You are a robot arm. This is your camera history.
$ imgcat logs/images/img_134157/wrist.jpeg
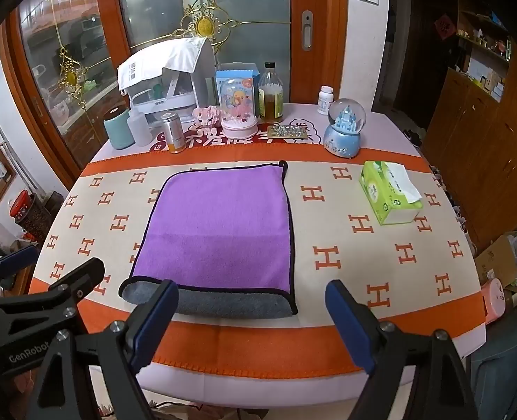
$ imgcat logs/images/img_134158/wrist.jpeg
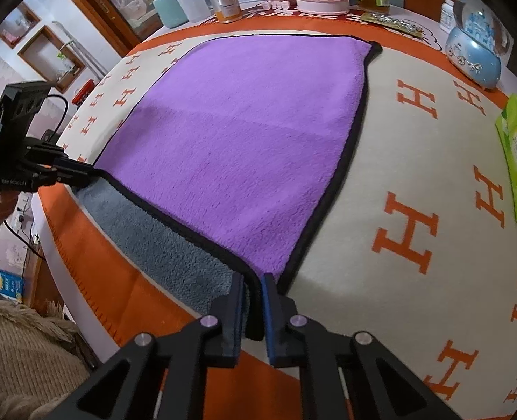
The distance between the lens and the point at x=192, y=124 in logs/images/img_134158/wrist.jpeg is 19.6 cm.
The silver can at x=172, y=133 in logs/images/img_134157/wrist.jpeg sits 51.9 cm from the camera.
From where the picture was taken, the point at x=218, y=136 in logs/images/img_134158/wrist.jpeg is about 18.1 cm away.
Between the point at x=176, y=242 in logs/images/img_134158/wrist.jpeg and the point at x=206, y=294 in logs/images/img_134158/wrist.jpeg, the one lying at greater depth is the point at x=176, y=242 in logs/images/img_134158/wrist.jpeg.
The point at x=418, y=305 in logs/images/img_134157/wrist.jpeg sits 28.1 cm from the camera.
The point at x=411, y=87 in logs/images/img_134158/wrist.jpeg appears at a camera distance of 15.9 cm.
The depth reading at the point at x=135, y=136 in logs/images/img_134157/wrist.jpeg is 58.4 cm.
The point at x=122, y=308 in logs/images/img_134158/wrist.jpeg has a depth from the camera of 15.0 cm.
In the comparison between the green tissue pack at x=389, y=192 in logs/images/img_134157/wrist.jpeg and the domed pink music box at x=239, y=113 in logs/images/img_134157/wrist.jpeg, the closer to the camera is the green tissue pack.
